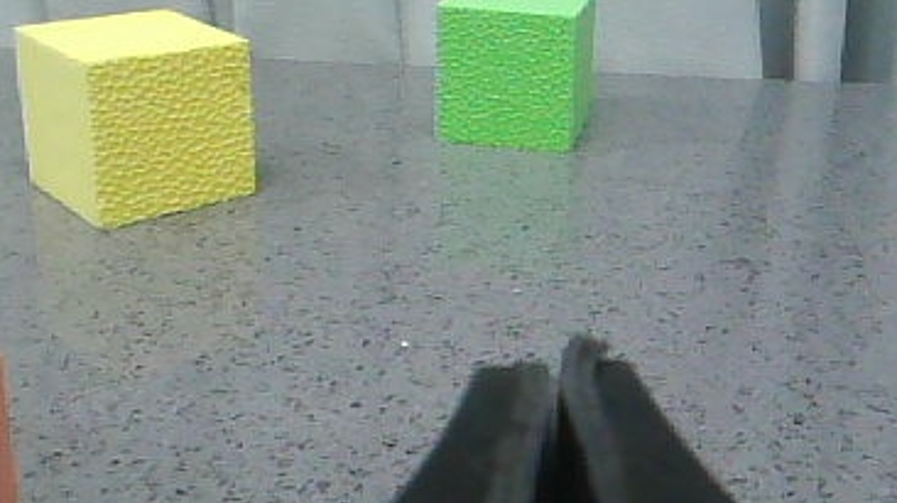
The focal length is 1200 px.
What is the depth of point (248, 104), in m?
0.440
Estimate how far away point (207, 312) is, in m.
0.359
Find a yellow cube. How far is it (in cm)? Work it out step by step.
Position in the image: (138, 111)
Edges: (26, 131), (254, 105)
Size in the image = √((254 − 26)² + (131 − 105)²) = 229 px
Physical size ≈ 8.4 cm
Distance = focal length × physical size / size in the image = 1200 × 8.4 / 229 = 44.0 cm
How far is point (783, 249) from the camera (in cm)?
42.4
